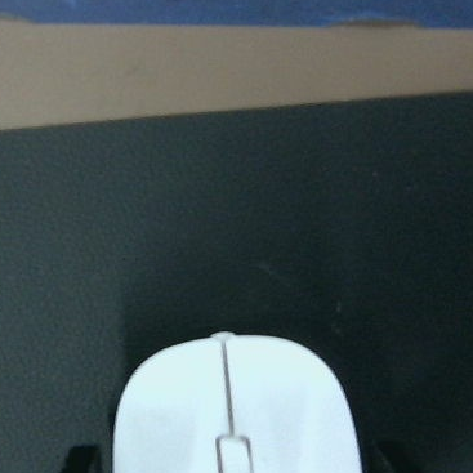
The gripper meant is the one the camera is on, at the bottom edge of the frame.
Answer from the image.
Is 4cm more than the distance from the fingertips to the mouse?
yes
